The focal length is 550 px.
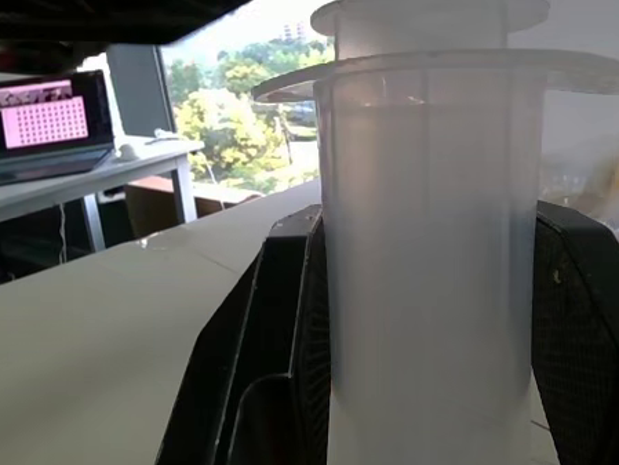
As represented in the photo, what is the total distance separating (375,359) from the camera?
84mm

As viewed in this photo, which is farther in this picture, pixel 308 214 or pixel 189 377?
pixel 308 214

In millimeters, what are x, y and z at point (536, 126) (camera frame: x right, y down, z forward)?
(33, -15, 77)

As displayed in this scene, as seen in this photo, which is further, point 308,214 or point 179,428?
point 308,214

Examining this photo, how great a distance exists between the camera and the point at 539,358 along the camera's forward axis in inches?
3.24

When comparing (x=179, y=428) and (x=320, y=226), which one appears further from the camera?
(x=320, y=226)

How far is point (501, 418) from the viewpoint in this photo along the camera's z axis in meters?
0.083

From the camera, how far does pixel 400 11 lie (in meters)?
0.075

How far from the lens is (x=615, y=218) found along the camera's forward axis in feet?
1.136

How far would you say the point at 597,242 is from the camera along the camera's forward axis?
0.072 meters

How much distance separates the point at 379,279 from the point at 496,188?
21 mm

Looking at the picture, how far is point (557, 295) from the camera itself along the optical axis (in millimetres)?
75

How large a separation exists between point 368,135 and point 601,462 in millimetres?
50

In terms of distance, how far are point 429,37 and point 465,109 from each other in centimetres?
1.2

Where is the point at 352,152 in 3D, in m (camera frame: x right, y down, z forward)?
(0.006, -0.012, 0.079)

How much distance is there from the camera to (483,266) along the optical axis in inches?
3.03

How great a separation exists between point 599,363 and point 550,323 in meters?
0.015

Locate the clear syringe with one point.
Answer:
(432, 278)
